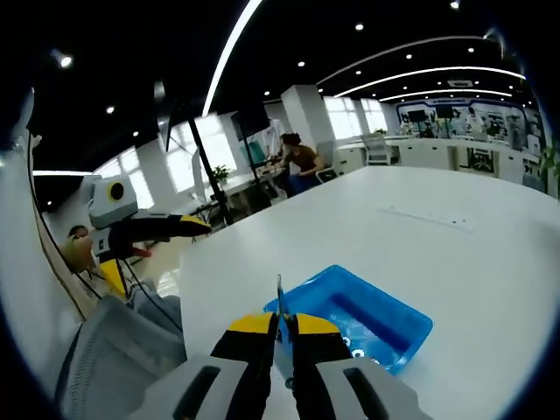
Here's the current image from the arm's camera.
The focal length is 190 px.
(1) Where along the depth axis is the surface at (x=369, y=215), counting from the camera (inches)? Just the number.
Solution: 18
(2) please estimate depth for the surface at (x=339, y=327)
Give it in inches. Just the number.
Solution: 8
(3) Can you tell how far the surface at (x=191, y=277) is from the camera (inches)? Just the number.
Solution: 17
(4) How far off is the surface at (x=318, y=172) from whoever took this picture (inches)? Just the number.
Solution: 79
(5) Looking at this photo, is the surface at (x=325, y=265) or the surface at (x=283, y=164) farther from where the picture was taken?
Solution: surface at (x=283, y=164)
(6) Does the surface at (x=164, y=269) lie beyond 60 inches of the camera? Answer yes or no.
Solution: yes
